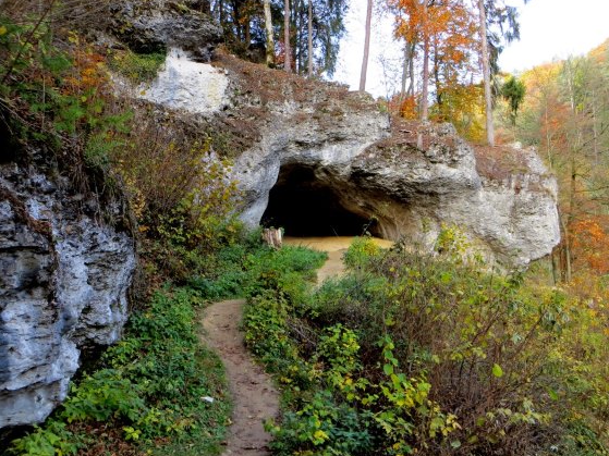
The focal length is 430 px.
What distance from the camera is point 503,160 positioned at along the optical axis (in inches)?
634

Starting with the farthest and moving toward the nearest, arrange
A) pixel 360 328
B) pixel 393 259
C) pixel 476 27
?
pixel 476 27
pixel 393 259
pixel 360 328

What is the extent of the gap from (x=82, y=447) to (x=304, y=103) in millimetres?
12057

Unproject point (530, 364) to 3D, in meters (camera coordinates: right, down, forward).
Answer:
(2.78, 1.67, 5.29)

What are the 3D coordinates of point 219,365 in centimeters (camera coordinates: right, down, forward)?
(-125, 202, 642)

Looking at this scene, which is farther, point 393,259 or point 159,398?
point 393,259

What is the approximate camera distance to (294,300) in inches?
321

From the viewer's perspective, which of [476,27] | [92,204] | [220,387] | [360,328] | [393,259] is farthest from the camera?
[476,27]

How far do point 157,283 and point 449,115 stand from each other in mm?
17571

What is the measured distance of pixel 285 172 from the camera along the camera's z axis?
15.2 meters

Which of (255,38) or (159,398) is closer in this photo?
(159,398)

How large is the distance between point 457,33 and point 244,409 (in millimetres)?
17736

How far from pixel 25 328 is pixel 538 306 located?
18.8 ft

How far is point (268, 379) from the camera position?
6.50 meters

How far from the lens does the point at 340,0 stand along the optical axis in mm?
21818

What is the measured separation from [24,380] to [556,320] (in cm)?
546

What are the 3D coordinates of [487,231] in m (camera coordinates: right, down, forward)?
(6.61, 0.11, 15.43)

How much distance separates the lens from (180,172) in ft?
29.9

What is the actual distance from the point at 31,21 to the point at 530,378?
6.53m

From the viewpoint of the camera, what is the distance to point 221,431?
5192 millimetres

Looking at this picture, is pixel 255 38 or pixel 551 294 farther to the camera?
pixel 255 38

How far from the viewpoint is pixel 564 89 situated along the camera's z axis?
22.6 metres

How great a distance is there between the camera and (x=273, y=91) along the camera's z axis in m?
14.0
